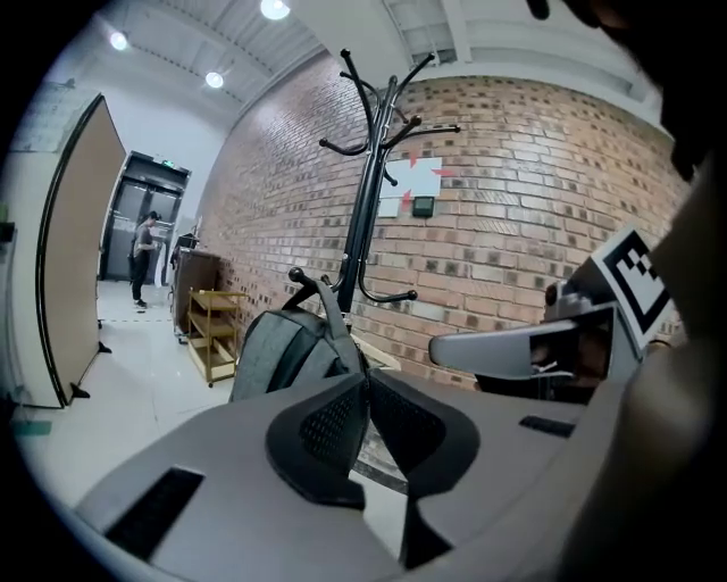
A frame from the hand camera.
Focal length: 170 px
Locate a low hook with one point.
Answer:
(299, 275)
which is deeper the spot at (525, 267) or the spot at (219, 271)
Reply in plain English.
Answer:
The farther one is the spot at (219, 271).
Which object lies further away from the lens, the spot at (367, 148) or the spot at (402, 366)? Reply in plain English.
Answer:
The spot at (402, 366) is deeper.
